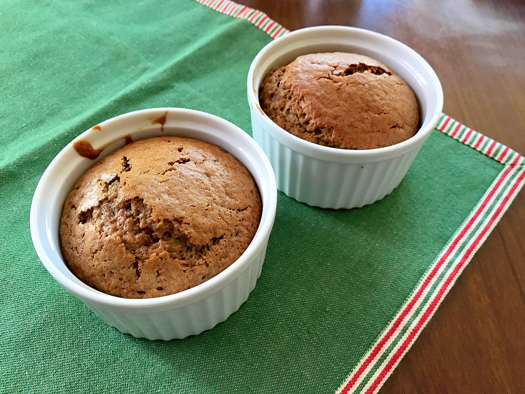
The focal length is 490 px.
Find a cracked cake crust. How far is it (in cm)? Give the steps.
Location: (159, 217)
Endpoints: (63, 248), (255, 187)
Apparent size = √((255 − 63)² + (248 − 187)²) = 201 px
Physical size ≈ 7.6 cm
Depth = focal length × physical size ÷ apparent size = 490 × 7.6 ÷ 201 = 18.5 cm
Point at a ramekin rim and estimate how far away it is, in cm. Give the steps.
Location: (184, 294)
Endpoints: (42, 262), (275, 206)
Apparent size = √((275 − 42)² + (262 − 206)²) = 240 px
Physical size ≈ 8.3 cm
Depth = focal length × physical size ÷ apparent size = 490 × 8.3 ÷ 240 = 16.9 cm
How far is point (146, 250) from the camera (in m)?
0.177
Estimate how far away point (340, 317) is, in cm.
20.9
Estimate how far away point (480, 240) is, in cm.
23.1
